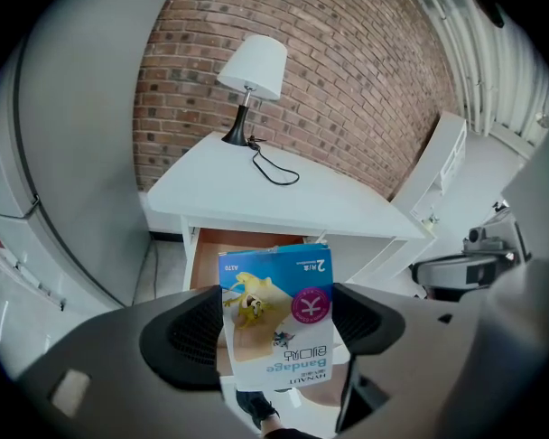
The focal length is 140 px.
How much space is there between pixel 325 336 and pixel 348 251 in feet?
2.388

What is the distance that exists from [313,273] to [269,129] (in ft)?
2.378

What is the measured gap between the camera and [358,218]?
324mm

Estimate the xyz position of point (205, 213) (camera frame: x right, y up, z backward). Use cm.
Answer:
(-8.4, 0.7, -15.6)

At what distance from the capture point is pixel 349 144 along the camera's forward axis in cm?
77.1

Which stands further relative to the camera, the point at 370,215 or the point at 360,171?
the point at 360,171

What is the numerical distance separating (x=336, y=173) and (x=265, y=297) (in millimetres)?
836

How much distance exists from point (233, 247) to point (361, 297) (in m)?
0.383

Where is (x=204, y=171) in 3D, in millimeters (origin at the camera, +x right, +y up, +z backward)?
(-126, 88, -224)

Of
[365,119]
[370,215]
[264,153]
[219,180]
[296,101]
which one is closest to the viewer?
[219,180]

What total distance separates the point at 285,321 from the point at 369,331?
0.063 m

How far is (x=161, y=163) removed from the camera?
1.843 ft

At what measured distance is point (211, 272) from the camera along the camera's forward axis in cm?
33.8

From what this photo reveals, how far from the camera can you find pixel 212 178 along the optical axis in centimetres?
21.5

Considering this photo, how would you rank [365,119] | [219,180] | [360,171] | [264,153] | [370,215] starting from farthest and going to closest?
[360,171] → [365,119] → [264,153] → [370,215] → [219,180]

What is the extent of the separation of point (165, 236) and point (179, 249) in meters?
0.132

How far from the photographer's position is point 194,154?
26.6 cm

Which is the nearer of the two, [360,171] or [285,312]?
[285,312]

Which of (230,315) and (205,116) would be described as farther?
(205,116)

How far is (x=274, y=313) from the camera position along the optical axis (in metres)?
0.094

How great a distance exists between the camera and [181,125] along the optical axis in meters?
0.489

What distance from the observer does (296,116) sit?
60.4cm

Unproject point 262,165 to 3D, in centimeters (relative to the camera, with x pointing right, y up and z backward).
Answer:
(-3.3, 14.4, -35.0)
